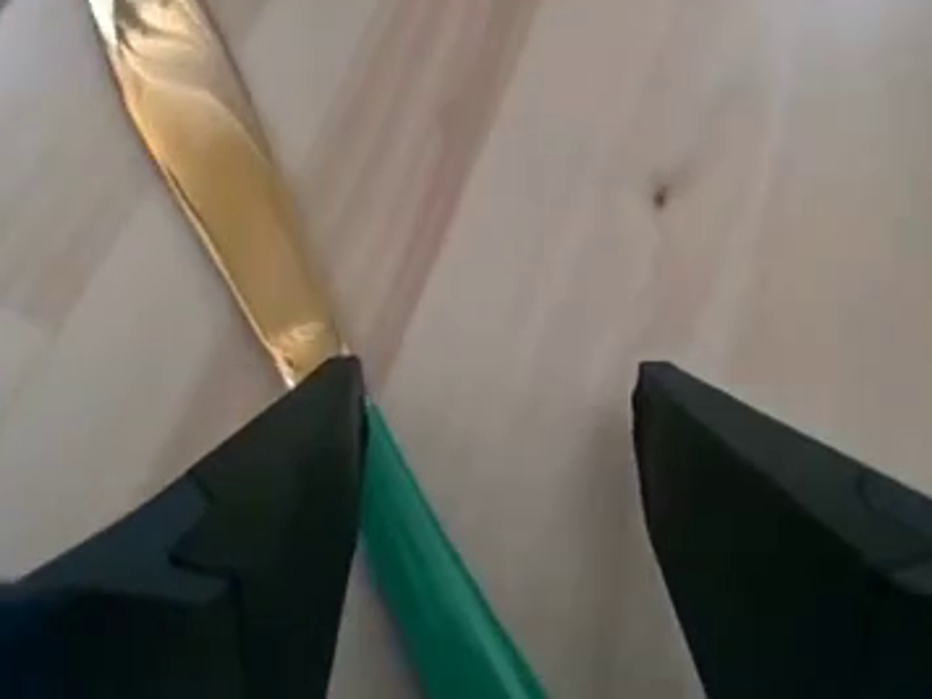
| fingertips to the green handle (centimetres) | 2.7 |
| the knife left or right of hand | left |
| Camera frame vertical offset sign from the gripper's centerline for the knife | up |
